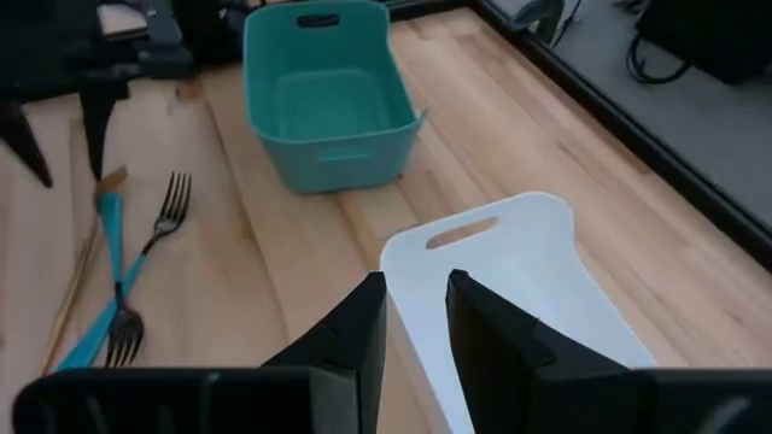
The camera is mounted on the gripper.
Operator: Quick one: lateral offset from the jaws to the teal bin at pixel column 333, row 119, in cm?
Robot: 6.3 centimeters left or so.
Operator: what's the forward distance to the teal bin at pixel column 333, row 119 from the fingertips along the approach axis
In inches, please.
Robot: 13.1 inches along the approach axis.
